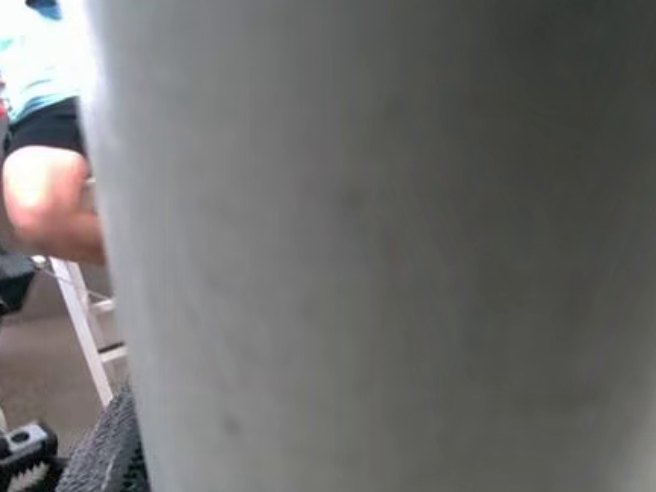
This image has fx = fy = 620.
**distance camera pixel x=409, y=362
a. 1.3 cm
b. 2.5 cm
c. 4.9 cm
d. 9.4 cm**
c

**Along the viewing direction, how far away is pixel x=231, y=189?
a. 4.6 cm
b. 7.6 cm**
a

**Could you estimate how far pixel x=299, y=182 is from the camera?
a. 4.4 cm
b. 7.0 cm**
a

